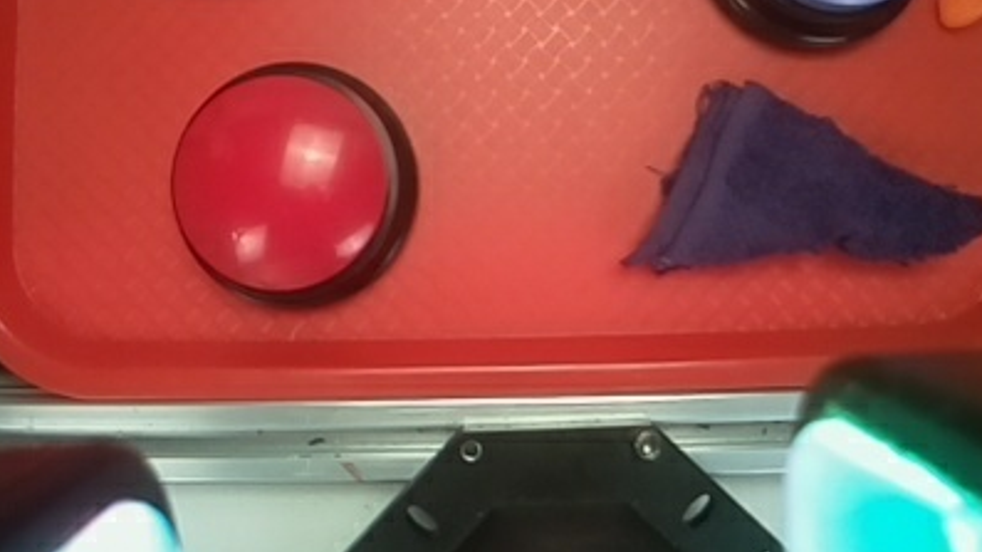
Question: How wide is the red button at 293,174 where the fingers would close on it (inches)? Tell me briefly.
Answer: Approximately 3.0 inches.

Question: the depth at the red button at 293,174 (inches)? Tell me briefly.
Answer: About 10.2 inches from the camera.

